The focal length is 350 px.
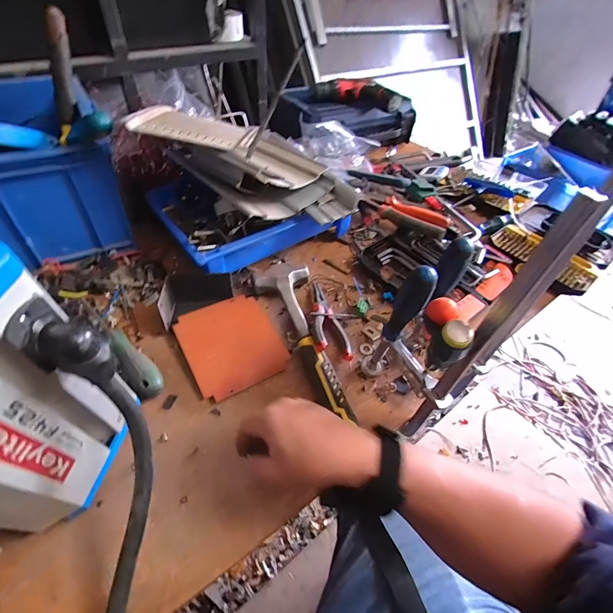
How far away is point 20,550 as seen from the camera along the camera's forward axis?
0.331 metres

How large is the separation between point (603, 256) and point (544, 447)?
70.3 cm

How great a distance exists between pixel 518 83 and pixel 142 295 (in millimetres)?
2555

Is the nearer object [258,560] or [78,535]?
[78,535]

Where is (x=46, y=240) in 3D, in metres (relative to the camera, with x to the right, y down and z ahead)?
(-0.398, -0.101, 0.536)

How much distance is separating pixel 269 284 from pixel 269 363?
0.439 feet

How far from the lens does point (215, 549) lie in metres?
0.350

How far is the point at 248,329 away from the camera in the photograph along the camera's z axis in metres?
0.504

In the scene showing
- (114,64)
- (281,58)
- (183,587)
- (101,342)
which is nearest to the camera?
(101,342)

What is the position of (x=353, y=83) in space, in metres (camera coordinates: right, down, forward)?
(0.117, -0.554, 0.872)

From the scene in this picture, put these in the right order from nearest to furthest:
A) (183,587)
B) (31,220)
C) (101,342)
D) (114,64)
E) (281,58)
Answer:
(101,342)
(183,587)
(31,220)
(114,64)
(281,58)

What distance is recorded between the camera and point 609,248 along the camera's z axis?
0.658 metres

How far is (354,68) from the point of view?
1.609m

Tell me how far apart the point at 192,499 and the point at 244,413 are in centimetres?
10.6

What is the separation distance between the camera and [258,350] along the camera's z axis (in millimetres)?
484

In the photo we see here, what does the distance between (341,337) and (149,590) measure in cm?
34.9

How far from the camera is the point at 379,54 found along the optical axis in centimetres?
162.5

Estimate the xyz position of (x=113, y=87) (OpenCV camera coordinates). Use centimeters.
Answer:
(-43.7, -49.5, 79.2)

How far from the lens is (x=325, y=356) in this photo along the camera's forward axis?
1.555 ft

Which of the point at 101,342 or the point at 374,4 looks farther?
the point at 374,4

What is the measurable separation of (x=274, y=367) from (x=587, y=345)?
55.82 inches

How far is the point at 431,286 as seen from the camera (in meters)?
0.360

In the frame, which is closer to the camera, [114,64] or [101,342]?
[101,342]
